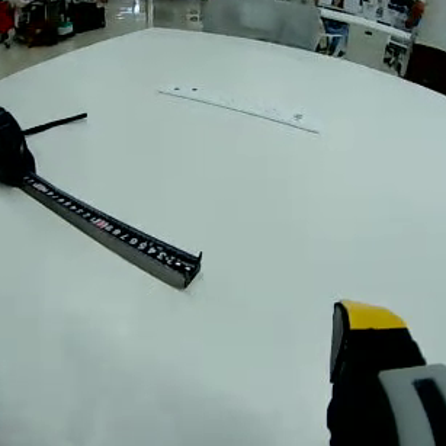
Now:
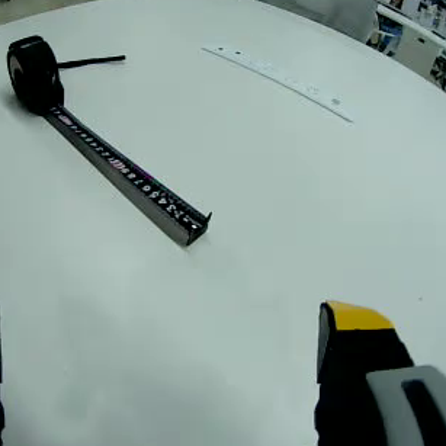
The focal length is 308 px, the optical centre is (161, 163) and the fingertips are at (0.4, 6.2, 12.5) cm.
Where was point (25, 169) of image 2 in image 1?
[10, 241]
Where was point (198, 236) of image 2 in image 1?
[193, 277]
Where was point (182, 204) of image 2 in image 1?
[171, 249]
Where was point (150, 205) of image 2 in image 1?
[140, 257]
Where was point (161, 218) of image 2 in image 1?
[155, 267]
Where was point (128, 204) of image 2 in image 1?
[118, 258]
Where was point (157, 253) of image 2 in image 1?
[154, 298]
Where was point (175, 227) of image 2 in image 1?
[169, 273]
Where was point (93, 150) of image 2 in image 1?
[74, 213]
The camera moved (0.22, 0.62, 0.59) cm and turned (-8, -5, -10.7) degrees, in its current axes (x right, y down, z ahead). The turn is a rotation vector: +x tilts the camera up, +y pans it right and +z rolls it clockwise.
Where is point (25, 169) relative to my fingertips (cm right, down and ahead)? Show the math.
Match in image 1: (10, 241)
Lens distortion: too large to triangulate
Estimated depth: about 29.0 cm
Right of the camera: about -13.8 cm
Down from the camera: about 0.6 cm
From the fingertips = (right, down, depth) - fingertips = (-13.8, 0.6, 29.0) - (0.4, 6.2, 12.5) = (-14.2, -5.6, 16.5) cm
Would closing now pinch that exact spot? no
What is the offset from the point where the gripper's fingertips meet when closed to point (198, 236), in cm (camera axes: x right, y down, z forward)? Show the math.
Match in image 1: (193, 277)
Lens distortion: small
Without the rotation = (193, 277) rotated by (8, 5, 10.7) degrees = (201, 237)
Shift in x = 201 - 198 = 3 px, too small to triangulate
Estimated depth: about 24.5 cm
Right of the camera: about 3.0 cm
Down from the camera: about 6.0 cm
From the fingertips = (right, down, depth) - fingertips = (3.0, 6.0, 24.5) - (0.4, 6.2, 12.5) = (2.6, -0.2, 12.0) cm
Would closing now pinch that exact spot? no
